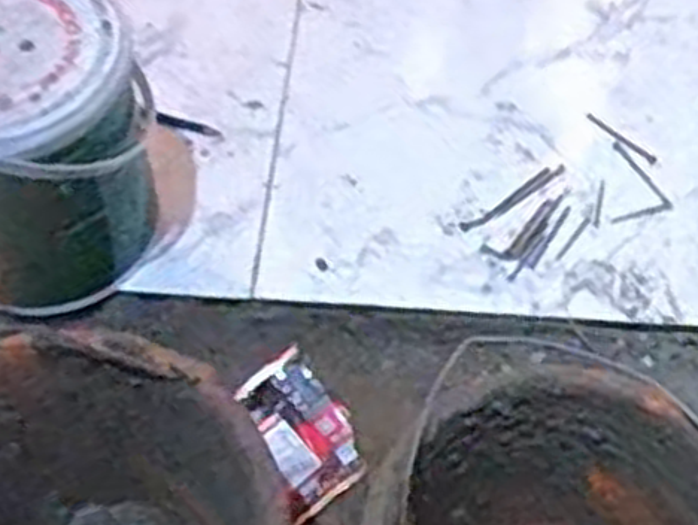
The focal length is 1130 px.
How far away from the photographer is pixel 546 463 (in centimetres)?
70.6

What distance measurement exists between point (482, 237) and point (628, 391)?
0.866ft

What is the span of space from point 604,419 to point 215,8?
60.2 centimetres

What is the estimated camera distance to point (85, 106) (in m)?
0.721

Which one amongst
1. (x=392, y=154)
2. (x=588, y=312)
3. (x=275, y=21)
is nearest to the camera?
(x=588, y=312)

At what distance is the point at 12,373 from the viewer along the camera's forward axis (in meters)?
0.667

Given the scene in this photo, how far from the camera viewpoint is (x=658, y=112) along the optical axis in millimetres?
973

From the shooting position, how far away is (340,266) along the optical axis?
0.883 metres

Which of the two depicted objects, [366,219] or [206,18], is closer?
[366,219]

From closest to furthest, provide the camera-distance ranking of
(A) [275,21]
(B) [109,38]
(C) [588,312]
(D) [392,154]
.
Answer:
(B) [109,38], (C) [588,312], (D) [392,154], (A) [275,21]

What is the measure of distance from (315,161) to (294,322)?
0.159 meters

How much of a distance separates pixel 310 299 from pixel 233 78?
25.8 centimetres

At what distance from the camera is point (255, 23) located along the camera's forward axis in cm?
107.2

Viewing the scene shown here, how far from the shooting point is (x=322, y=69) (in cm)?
102.2

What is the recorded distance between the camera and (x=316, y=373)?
32.63 inches

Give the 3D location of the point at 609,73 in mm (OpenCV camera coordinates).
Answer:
(231, -167, 1004)

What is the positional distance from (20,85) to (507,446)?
0.386m

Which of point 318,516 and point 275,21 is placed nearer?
point 318,516

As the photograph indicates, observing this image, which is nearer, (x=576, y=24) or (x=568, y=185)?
(x=568, y=185)

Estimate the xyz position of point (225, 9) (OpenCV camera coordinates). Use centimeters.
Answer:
(-11.8, -24.2, 109.0)

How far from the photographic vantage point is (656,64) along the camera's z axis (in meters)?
1.012

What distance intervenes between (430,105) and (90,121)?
0.359 m

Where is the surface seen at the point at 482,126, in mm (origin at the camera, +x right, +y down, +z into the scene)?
(114, -117, 968)
